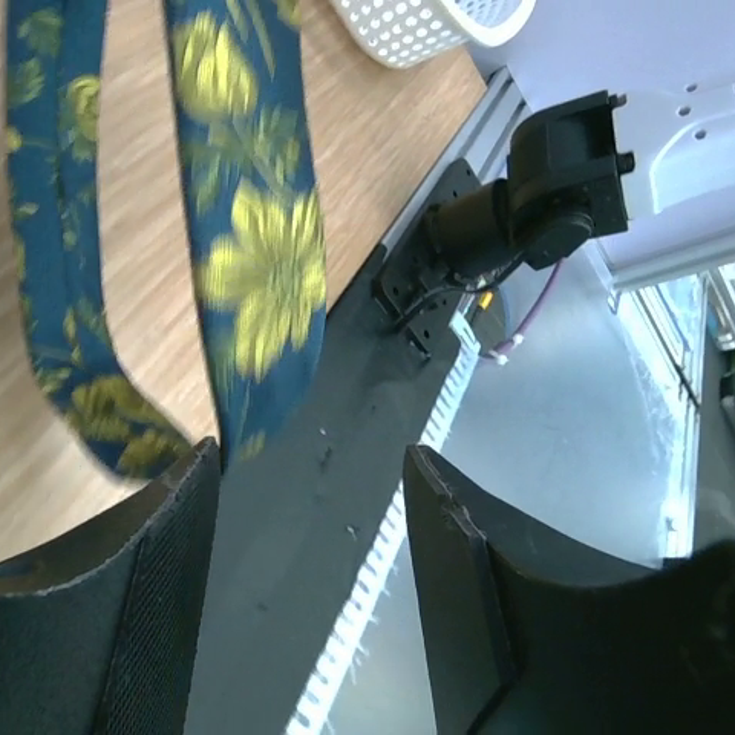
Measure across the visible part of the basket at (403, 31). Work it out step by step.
Actual size ≈ 12.5 cm
Edge pixels: (352, 34), (515, 34)
Size in the image = 515 − 352 = 163 px
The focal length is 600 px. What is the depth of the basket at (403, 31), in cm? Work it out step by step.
Depth = focal length × actual size ÷ size in the image = 600 × 12.5 ÷ 163 = 46.0 cm
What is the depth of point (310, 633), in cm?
31.6
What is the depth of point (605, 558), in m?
0.074
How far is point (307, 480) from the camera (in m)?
0.337
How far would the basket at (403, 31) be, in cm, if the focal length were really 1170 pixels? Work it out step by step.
Depth = focal length × actual size ÷ size in the image = 1170 × 12.5 ÷ 163 = 89.7 cm
